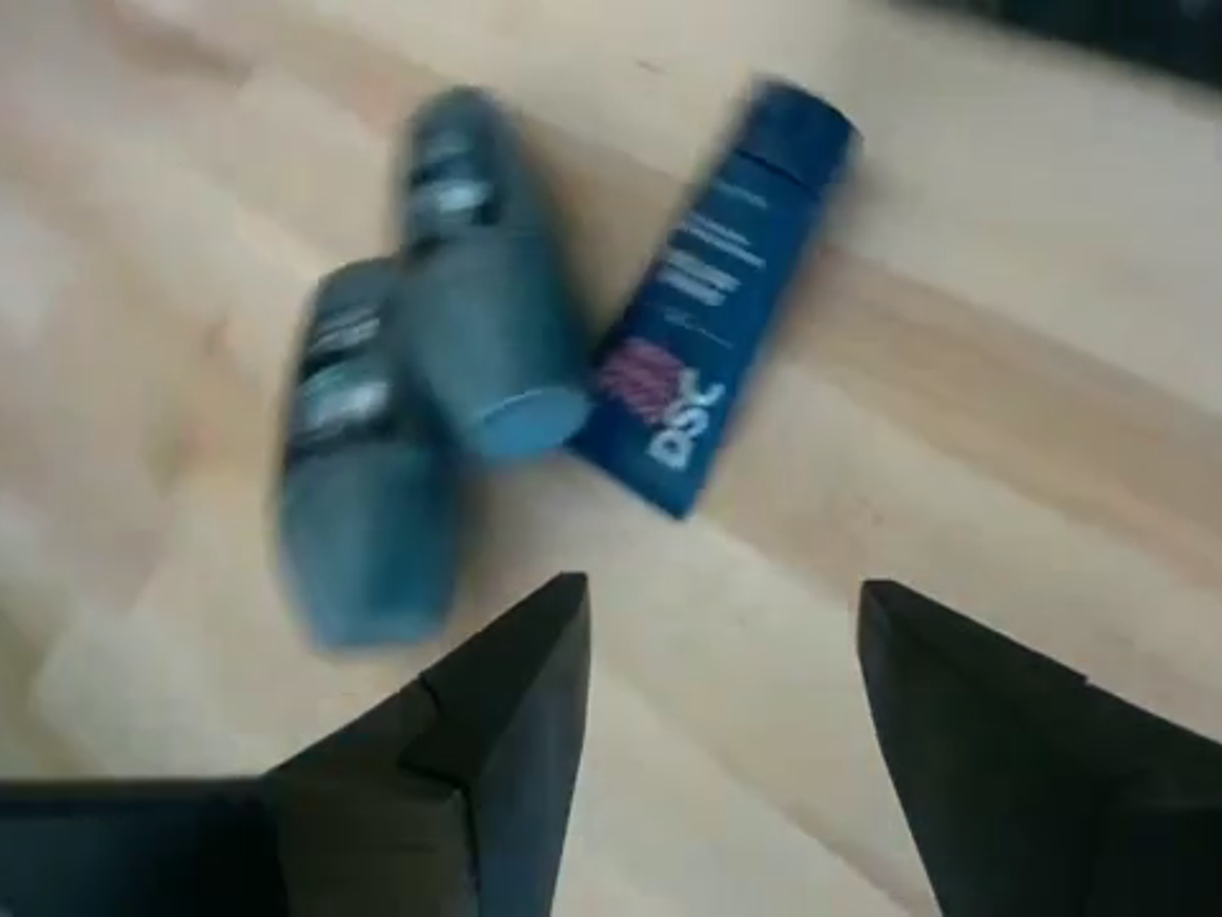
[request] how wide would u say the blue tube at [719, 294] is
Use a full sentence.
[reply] The width of the blue tube at [719, 294] is 0.035 m.
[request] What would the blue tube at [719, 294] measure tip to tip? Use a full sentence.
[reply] The object referred to as the blue tube at [719, 294] is roughly 0.104 m long.
